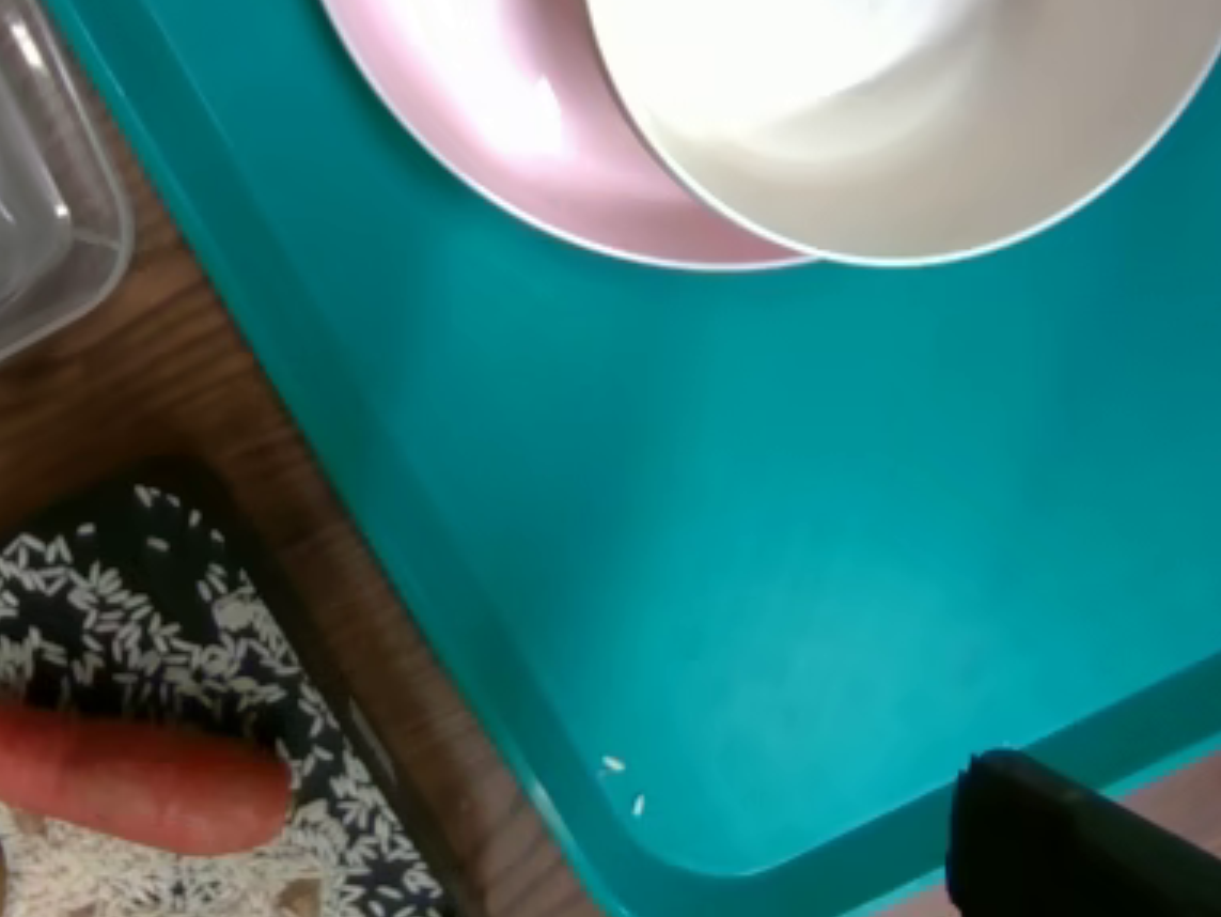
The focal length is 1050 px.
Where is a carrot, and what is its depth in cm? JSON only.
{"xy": [184, 790], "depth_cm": 24.5}
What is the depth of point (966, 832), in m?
0.094
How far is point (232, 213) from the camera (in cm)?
23.4
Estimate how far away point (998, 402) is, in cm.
25.6
